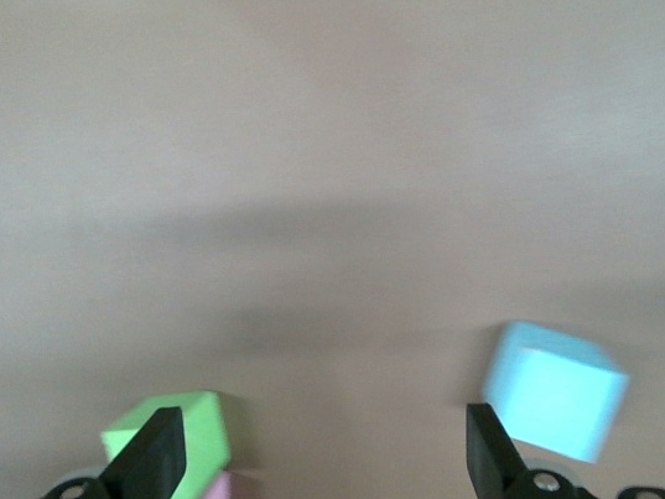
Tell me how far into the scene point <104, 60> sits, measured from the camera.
38.5 centimetres
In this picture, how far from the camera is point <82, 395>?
43.5 centimetres
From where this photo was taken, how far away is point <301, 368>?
38.9 centimetres
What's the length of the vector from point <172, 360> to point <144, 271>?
7.9 centimetres
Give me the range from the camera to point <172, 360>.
41.2 centimetres
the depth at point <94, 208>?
40.6 centimetres
